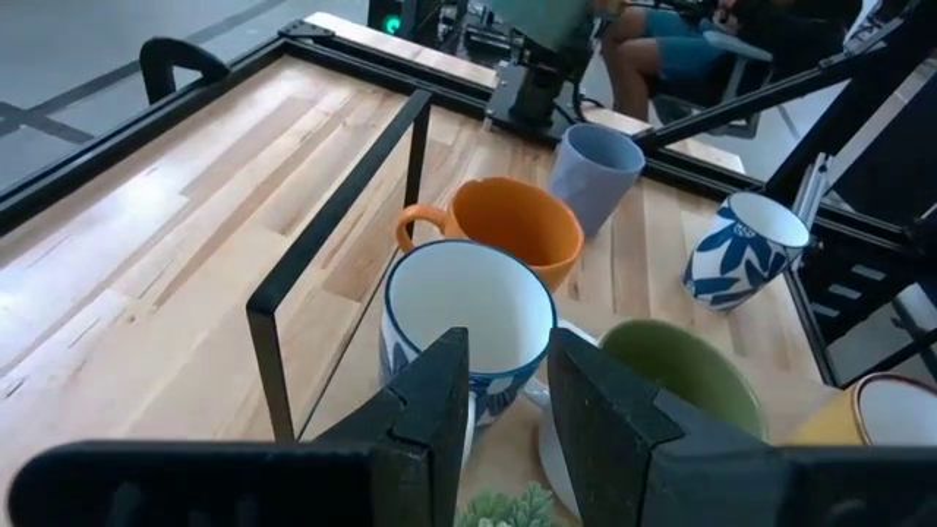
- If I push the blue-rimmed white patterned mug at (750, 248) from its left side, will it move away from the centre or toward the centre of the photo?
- away from the centre
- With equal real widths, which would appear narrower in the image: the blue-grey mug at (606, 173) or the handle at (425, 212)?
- the blue-grey mug
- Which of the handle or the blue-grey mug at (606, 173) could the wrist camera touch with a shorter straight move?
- the handle
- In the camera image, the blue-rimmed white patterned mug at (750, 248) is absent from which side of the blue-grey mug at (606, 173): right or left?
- left
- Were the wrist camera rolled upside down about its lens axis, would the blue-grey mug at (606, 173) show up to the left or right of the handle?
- left
